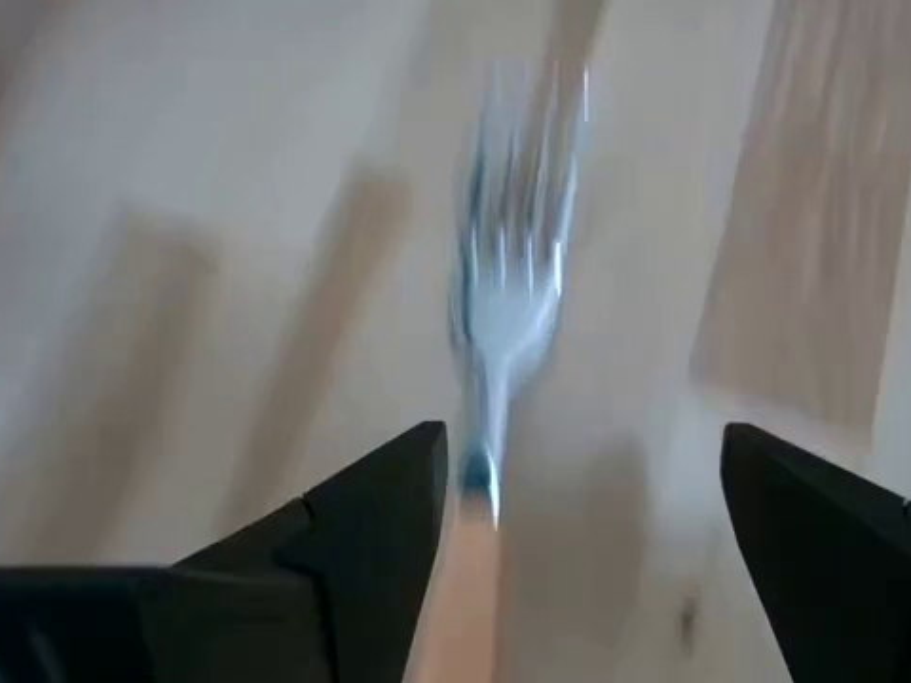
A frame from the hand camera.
Input: Compute the x-y correction (gripper frame, no approach) needed to point the gripper at the orange handle at (465, 541).
Output: 24 millimeters to the left; 27 millimeters down
Input: How far past the fingertips, in the pointing direction, is the orange handle at (465, 541)?
Output: roughly 9 millimeters
